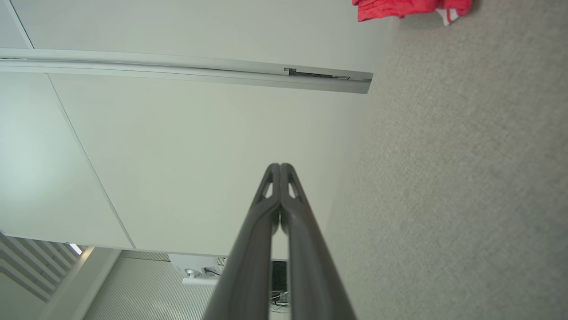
Compute the depth difference, the surface at [138, 106] minus the surface at [483, 15]. [mm] Reply in plain English. Answer: 574 mm farther.
Which of these is closer to the viewer: the surface at [414, 20] or the surface at [355, 27]? Reply in plain English. Answer: The surface at [414, 20], by the look of it.
How distant is the surface at [355, 27] from the surface at [414, 20] in mm? Reply in plain English. Answer: It comes to 386 mm.
